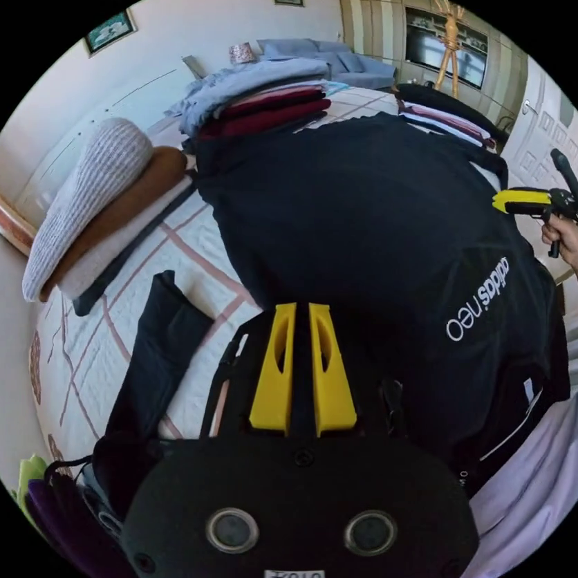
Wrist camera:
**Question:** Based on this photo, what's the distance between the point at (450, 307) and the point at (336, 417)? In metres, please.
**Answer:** 0.21 metres.

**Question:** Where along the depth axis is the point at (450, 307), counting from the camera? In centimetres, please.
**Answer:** 18 centimetres.

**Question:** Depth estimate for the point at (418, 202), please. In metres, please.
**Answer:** 0.23 metres.

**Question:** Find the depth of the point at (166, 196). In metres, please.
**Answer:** 0.30 metres.

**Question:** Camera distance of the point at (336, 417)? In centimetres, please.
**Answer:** 6 centimetres.

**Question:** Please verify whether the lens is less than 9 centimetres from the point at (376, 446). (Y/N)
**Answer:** Y.

